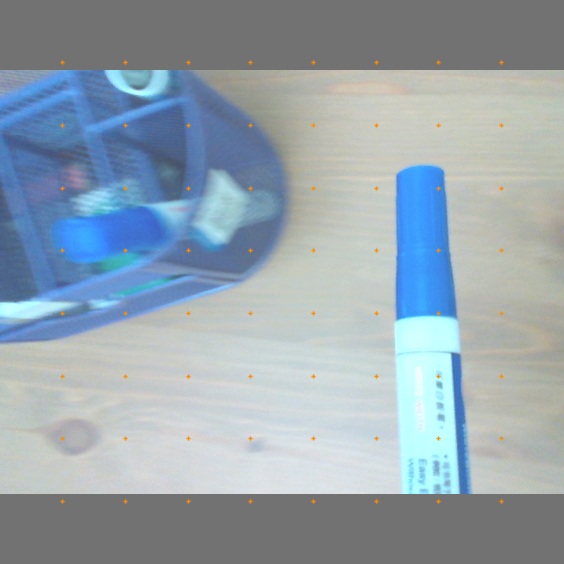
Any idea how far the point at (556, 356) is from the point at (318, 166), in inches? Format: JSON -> {"answer_in": 6.1}
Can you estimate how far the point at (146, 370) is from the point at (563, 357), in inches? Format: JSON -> {"answer_in": 8.9}
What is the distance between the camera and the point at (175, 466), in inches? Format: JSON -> {"answer_in": 13.9}
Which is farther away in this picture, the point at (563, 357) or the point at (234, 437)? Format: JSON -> {"answer": "point at (234, 437)"}
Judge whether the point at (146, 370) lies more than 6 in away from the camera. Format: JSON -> {"answer": true}
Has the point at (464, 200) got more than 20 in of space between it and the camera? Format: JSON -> {"answer": false}
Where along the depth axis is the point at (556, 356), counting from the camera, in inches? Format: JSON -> {"answer_in": 11.7}
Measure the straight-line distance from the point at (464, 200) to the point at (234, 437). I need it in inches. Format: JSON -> {"answer_in": 7.1}
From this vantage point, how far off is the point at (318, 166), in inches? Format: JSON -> {"answer_in": 12.8}
